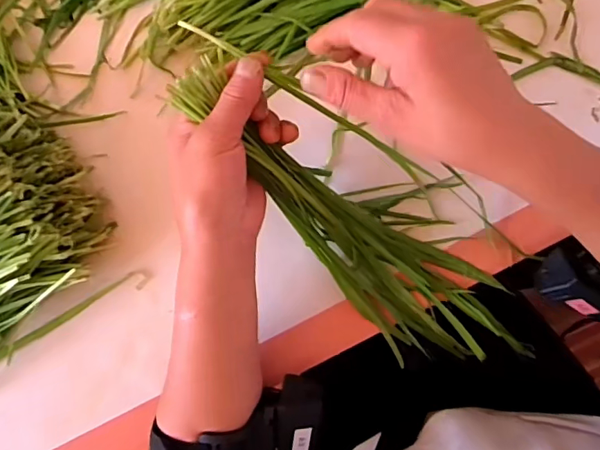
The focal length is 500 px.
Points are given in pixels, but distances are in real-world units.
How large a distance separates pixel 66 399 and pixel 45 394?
0.058 ft

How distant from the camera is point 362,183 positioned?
0.399 metres

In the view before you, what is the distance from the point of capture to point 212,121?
0.958ft

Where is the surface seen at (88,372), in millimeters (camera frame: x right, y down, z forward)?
(-166, 116, 386)

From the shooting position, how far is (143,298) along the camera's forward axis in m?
0.393

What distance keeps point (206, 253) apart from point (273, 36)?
193 millimetres

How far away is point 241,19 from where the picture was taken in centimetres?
39.7

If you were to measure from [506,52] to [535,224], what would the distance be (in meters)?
0.138

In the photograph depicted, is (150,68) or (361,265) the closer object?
(361,265)

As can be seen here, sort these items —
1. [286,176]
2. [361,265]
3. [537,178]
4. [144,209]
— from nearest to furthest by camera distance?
[537,178]
[286,176]
[361,265]
[144,209]

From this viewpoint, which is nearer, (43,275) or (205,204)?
(205,204)

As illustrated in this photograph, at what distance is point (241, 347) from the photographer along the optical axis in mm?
324

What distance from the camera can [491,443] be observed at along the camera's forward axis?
30.4 cm

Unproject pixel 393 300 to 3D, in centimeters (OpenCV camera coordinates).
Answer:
(7.0, 5.6, 37.3)

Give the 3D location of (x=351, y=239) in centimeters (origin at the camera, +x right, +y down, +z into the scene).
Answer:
(3.7, 1.1, 35.7)

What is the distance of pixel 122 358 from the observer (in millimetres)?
388

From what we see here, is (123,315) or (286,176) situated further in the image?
(123,315)

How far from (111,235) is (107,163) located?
62mm

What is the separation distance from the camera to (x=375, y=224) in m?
0.367

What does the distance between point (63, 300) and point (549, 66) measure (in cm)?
42.1

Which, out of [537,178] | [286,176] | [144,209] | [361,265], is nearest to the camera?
[537,178]

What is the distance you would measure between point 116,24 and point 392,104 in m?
0.282

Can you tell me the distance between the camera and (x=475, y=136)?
0.272 meters
